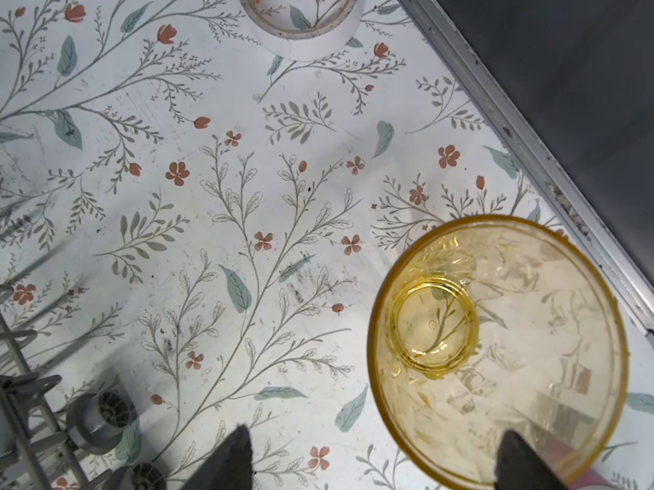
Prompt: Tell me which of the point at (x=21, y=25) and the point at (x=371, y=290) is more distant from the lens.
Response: The point at (x=21, y=25).

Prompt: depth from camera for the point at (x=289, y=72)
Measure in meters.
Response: Its depth is about 0.286 metres.

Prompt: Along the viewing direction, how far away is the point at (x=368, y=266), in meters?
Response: Around 0.260 metres.

